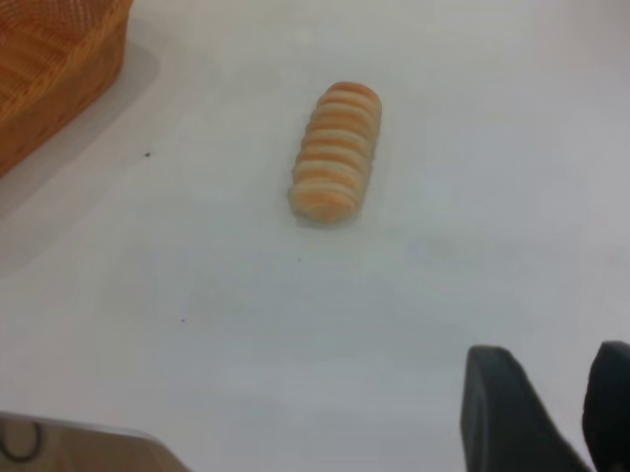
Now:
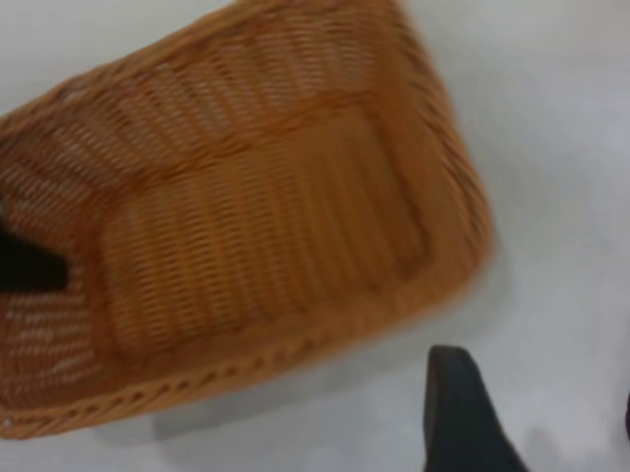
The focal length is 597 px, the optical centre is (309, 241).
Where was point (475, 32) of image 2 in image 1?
[218, 28]
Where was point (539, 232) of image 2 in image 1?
[256, 129]
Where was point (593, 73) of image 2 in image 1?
[285, 53]
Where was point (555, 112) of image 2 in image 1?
[265, 70]
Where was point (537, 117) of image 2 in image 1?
[255, 72]
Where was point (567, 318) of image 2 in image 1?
[271, 169]
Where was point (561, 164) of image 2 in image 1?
[268, 96]
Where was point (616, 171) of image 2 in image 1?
[297, 99]
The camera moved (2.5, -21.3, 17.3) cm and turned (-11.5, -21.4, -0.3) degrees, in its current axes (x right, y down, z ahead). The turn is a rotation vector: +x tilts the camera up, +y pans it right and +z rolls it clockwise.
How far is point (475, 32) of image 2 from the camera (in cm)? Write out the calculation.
In image 1: (218, 28)
Lens distortion: small
Without the rotation = (218, 28) rotated by (11.5, 21.4, 0.3) degrees = (449, -125)
Shift in y = -125 - 32 = -157 px
Pixels from centre = -125 - 241 = -366 px
Depth = (focal length × move down - pixels from centre × move ahead) / shift = (597 × (-21.3) - (-366) × 17.3) / (-157) = (-12716.1 - (-6331.8)) / (-157) = -6384.3 / (-157) = 40.7 cm
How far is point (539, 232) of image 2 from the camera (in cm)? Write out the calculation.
In image 1: (256, 129)
Lens distortion: small
Without the rotation = (256, 129) rotated by (11.5, 21.4, 0.3) degrees = (490, -10)
Shift in y = -10 - 232 = -242 px
Pixels from centre = -10 - 241 = -251 px
Depth = (focal length × move down - pixels from centre × move ahead) / shift = (597 × (-21.3) - (-251) × 17.3) / (-242) = (-12716.1 - (-4342.3)) / (-242) = -8373.8 / (-242) = 34.6 cm
